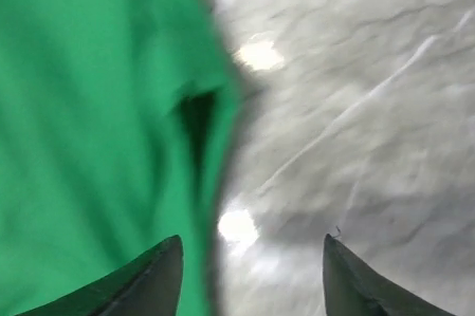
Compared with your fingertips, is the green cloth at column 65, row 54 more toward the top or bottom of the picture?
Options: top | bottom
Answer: top
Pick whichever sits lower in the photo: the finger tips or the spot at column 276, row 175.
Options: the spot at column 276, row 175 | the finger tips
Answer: the finger tips
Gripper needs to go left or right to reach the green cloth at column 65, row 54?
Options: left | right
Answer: left
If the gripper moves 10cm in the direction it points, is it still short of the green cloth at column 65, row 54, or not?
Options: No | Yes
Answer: No
